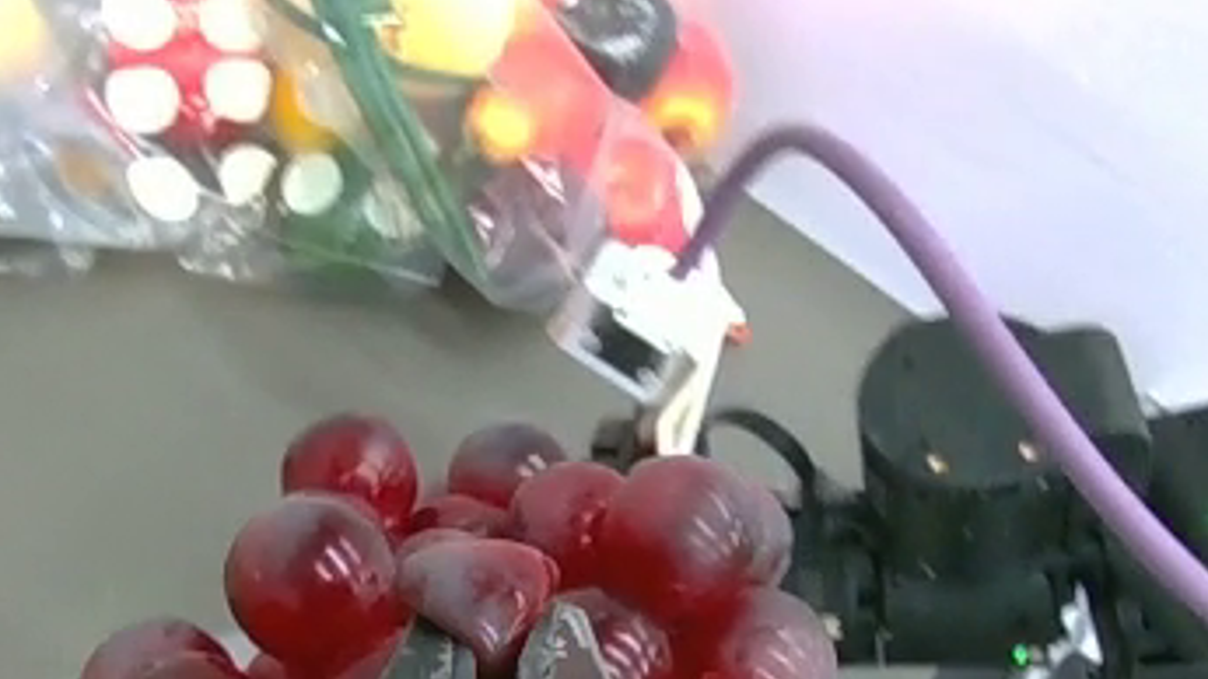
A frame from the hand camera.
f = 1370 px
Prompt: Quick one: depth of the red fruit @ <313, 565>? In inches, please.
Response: 6 in, roughly.

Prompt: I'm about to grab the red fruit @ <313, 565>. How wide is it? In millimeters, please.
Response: I'd put it at 19 mm.

